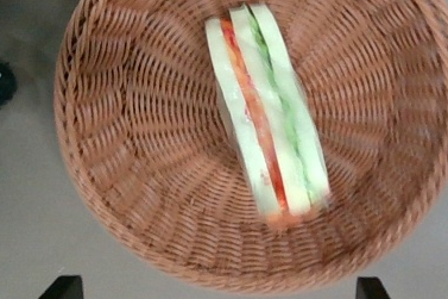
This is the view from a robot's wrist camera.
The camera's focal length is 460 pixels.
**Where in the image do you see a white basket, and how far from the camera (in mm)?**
white basket not visible

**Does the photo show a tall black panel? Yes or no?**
no

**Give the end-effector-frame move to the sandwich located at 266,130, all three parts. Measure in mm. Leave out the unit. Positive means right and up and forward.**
[18, 35, 126]

